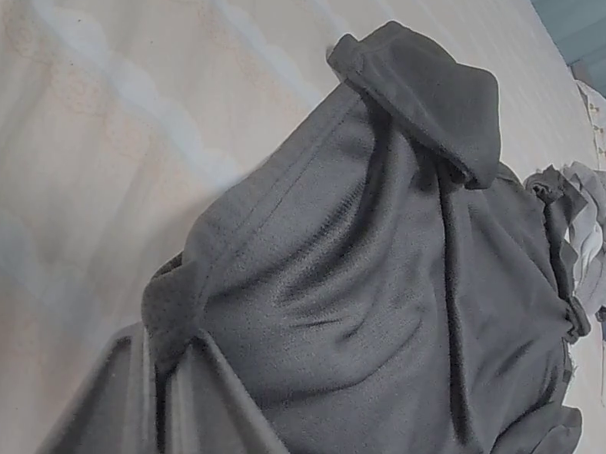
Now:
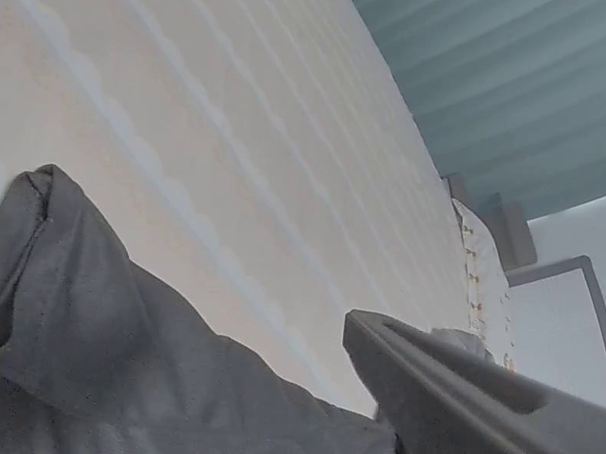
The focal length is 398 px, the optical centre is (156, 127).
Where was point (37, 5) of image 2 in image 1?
out of view
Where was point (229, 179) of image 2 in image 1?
out of view
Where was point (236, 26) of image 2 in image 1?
out of view
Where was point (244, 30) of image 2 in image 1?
out of view
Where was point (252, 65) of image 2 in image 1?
out of view
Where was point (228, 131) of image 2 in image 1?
out of view
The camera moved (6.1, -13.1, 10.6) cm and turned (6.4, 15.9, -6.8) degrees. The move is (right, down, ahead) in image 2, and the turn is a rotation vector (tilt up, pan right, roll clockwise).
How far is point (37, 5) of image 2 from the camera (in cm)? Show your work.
Match in image 1: out of view, so can't triangulate
Depth by eye ≈ 19.6 cm
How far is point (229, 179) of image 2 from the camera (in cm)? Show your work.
Match in image 1: out of view, so can't triangulate
Depth by eye ≈ 26.2 cm
